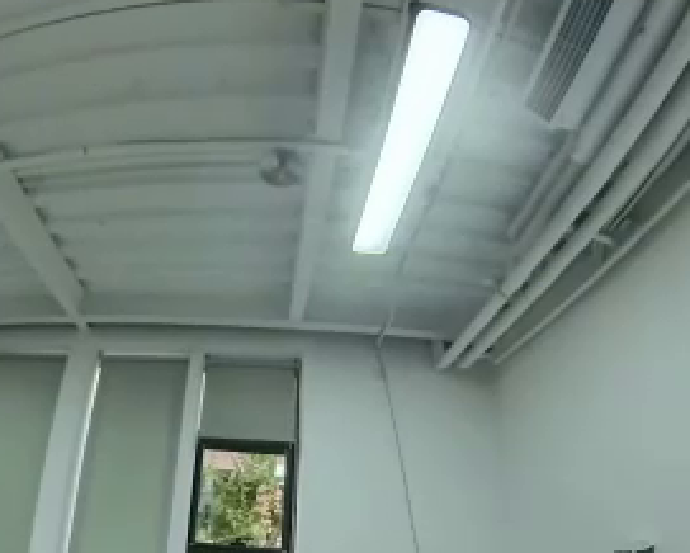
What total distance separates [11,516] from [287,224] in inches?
127.46

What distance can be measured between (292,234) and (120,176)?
1191 mm

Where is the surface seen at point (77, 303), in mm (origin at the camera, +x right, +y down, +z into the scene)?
(-2224, 98, 2767)

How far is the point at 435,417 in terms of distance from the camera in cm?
316.1

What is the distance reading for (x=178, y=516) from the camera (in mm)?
2302

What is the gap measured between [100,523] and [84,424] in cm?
87.6

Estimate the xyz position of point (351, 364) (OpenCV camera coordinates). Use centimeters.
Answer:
(7.2, 73.7, 333.4)

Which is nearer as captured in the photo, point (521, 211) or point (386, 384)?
point (521, 211)

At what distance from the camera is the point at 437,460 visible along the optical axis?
293.3 cm

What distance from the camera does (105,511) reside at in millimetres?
2190

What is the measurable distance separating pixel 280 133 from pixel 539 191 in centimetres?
152.9

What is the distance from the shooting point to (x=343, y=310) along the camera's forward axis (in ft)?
10.80

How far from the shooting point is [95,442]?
250.9 cm

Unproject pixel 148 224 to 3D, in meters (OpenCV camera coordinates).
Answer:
(-1.298, -0.422, 2.475)

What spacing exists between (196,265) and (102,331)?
119.9cm

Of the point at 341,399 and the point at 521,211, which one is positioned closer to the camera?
the point at 521,211

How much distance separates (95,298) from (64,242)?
689mm

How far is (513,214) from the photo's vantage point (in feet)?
8.87

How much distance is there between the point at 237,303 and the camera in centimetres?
316.2

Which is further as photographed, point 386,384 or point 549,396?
point 386,384

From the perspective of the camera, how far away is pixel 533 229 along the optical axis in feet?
8.46
